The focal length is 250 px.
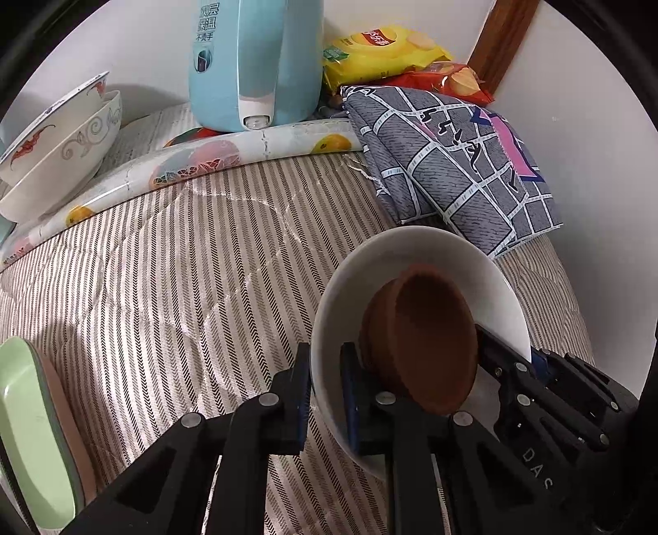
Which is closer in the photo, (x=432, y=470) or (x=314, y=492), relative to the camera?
(x=432, y=470)

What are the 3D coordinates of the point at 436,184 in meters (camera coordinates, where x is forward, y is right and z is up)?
(0.155, 0.078, 0.071)

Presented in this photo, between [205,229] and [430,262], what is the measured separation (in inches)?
5.98

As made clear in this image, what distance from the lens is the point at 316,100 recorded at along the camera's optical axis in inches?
8.59

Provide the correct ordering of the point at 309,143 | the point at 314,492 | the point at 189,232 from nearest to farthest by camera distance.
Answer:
the point at 314,492, the point at 189,232, the point at 309,143

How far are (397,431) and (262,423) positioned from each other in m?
0.039

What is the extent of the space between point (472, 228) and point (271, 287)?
140 millimetres

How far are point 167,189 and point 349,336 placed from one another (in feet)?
0.628

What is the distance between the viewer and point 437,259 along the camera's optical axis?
128mm

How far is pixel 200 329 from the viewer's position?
13.9 centimetres

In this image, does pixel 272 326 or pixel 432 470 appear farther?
pixel 272 326

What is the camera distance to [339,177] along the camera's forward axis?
0.208m

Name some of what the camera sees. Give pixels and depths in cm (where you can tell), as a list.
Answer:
- white bowl (411, 255): 12.4 cm
- folded grey cloth (452, 157)
- green dish (33, 432)
- small brown bowl (432, 329): 12.2 cm
- blue kettle (255, 62)

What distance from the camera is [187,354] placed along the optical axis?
131 mm

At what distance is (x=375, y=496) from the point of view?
11.2 cm

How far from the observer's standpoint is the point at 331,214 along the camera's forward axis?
0.619ft

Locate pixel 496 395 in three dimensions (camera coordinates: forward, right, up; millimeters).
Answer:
(112, 100, -63)

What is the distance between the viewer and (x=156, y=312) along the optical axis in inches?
5.41
